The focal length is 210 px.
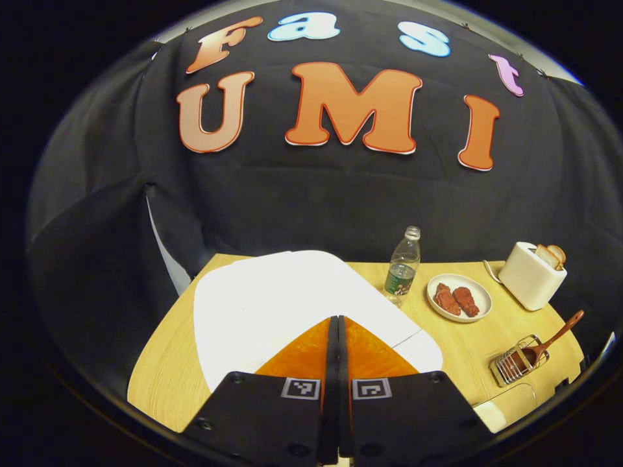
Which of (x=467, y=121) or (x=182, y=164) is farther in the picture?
(x=182, y=164)

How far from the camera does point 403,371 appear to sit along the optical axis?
2.68 inches

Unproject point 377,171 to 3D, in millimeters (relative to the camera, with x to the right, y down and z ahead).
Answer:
(179, -197, 529)

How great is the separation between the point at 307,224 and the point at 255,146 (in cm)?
31.7

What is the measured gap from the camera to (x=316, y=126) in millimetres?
481

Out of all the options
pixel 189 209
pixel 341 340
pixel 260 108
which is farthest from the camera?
pixel 189 209

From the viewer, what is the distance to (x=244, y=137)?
532mm

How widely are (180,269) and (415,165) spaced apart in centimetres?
108.7

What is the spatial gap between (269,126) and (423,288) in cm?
66.5

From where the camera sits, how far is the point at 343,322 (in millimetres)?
129

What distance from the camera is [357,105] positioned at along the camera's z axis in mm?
433

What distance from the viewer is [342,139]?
0.490 meters

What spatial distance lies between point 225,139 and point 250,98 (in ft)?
0.531

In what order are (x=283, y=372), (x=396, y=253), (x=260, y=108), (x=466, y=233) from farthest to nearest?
1. (x=466, y=233)
2. (x=260, y=108)
3. (x=396, y=253)
4. (x=283, y=372)

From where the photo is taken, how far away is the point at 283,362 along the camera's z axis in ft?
0.274

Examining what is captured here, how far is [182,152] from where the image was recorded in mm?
615

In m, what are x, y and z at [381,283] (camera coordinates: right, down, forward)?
(0.190, 0.156, 0.531)

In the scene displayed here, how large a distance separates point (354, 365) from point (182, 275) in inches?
41.67

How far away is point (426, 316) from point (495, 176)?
57.0 cm

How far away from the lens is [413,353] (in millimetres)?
141

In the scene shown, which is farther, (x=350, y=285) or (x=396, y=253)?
(x=396, y=253)

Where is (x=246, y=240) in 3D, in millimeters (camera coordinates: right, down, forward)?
(-240, 28, 741)

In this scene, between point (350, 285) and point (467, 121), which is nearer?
point (350, 285)
